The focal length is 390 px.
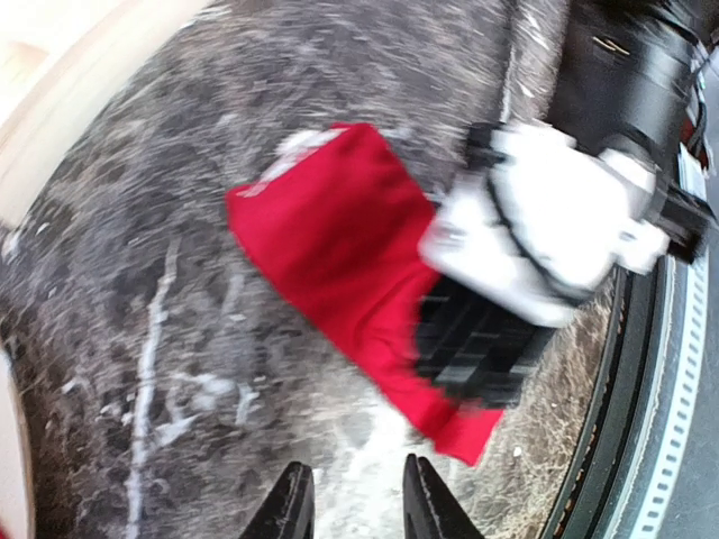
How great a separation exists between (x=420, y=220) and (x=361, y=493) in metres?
0.133

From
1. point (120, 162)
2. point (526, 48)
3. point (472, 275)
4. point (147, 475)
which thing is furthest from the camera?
point (526, 48)

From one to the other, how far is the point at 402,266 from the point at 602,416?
0.160m

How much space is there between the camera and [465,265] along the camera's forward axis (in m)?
0.083

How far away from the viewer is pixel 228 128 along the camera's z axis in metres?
0.186

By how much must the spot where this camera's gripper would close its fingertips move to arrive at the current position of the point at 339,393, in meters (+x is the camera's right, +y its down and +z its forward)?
(-0.007, 0.003, 0.076)

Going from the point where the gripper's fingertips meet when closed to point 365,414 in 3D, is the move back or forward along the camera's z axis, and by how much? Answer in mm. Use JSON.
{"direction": "forward", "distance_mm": 76}

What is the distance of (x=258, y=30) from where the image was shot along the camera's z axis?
0.677 feet

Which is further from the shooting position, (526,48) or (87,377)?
(526,48)

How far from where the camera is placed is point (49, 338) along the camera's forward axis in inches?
5.66

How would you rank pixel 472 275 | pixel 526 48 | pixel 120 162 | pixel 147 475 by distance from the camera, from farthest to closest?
pixel 526 48 → pixel 120 162 → pixel 147 475 → pixel 472 275

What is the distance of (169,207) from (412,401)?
147 millimetres

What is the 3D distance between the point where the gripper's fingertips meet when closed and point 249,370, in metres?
0.085

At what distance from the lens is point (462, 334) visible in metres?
0.081

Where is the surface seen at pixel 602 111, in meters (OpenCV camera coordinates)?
(0.077, -0.048, 0.093)

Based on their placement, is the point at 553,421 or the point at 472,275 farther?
the point at 553,421

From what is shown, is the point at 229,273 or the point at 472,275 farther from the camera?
the point at 229,273

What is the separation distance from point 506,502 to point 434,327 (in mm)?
152

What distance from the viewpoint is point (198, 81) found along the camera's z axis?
19.0cm

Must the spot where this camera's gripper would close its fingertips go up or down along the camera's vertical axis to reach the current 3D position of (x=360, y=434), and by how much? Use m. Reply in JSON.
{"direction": "down", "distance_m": 0.022}

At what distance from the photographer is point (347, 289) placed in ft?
0.567

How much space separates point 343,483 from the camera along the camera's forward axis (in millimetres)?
156

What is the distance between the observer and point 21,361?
0.451ft

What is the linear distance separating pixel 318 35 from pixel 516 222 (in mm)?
199

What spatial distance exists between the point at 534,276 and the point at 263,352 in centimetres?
12.2

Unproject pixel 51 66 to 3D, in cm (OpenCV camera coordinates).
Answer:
(-13.5, -9.2, 12.1)

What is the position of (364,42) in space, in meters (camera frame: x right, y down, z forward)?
(0.009, -0.147, 0.219)
